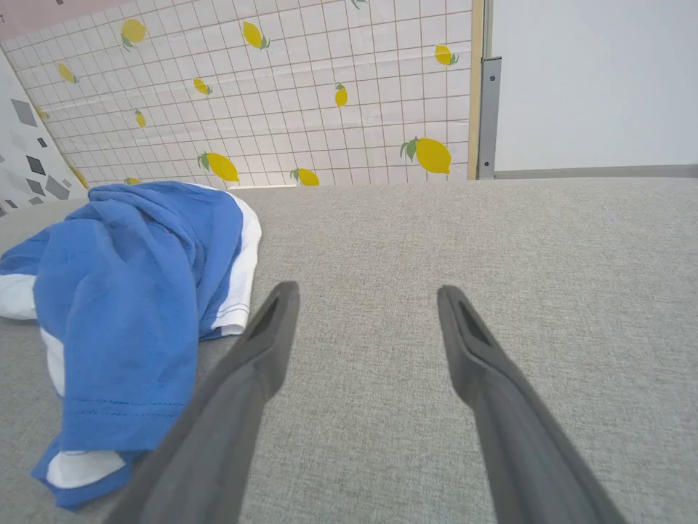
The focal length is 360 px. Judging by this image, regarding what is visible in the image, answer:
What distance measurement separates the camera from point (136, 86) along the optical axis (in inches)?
36.27

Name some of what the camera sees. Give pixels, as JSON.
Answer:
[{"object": "garment", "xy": [129, 291]}]

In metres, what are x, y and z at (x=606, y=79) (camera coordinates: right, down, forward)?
(0.583, -0.413, 0.788)

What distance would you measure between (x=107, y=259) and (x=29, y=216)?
1.437 ft

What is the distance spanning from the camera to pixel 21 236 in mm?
433

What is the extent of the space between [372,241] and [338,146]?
65.5 centimetres

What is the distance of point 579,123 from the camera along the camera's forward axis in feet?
2.810

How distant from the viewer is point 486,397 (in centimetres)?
7.4

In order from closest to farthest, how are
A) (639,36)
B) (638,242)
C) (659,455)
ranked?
(659,455) → (638,242) → (639,36)

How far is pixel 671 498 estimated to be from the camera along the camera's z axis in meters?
0.126

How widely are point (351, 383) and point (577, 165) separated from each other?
99.2 cm

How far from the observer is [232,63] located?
0.827 m

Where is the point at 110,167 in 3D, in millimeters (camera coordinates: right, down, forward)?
(-739, -294, 1112)

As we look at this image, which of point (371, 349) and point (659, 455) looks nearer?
point (659, 455)

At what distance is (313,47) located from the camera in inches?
30.10

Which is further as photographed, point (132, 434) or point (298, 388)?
point (298, 388)

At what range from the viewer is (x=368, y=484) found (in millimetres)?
149

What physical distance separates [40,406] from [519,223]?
1.138 ft
